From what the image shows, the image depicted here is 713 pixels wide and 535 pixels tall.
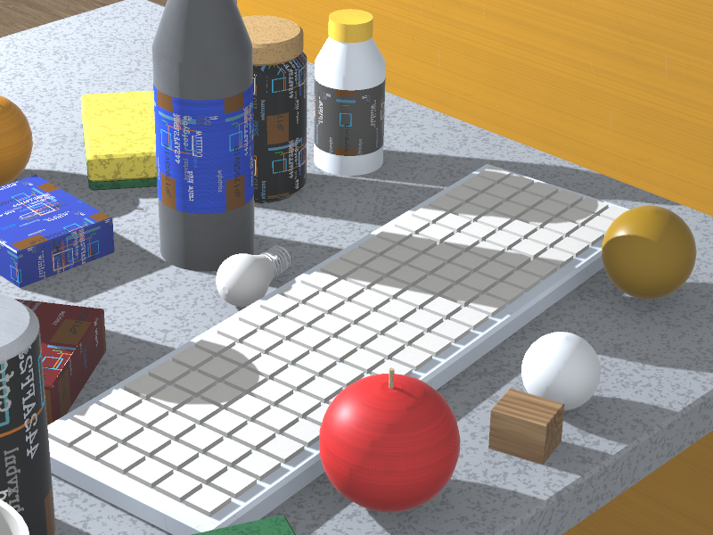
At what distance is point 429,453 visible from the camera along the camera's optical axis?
2.779ft

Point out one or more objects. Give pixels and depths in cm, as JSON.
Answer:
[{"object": "ball", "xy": [649, 252], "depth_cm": 104.1}, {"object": "bottle", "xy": [349, 97], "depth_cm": 119.6}]

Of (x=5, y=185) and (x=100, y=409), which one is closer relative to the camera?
(x=100, y=409)

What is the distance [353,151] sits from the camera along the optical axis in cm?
121.5

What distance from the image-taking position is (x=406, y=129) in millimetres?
1294

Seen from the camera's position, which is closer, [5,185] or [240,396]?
[240,396]

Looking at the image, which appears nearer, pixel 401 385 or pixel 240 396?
pixel 401 385

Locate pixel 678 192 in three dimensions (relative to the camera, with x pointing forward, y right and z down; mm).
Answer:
(1355, 247, -58)

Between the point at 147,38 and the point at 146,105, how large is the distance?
201mm

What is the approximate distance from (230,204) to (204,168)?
0.03 metres

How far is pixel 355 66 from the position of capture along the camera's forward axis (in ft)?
3.90

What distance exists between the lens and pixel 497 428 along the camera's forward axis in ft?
3.02

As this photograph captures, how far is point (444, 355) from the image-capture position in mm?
987

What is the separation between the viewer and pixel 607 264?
106.0 centimetres

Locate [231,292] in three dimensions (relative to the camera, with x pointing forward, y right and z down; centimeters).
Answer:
(104.2, -7.4, 1.5)

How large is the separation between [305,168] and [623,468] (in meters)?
0.35

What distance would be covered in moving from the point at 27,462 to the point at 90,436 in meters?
0.10

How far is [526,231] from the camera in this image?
1.12m
